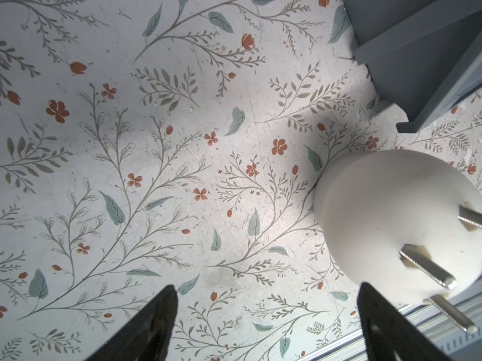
- How far does the white dome located at (382, 212) sit to either side of the jaws (cm)? Return JSON. Positive means left.
- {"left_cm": -7.9}
- How far is the white dome located at (382, 212) beyond where the jaws currently end, along the gripper axis (cm)? Return JSON.
- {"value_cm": 4.9}
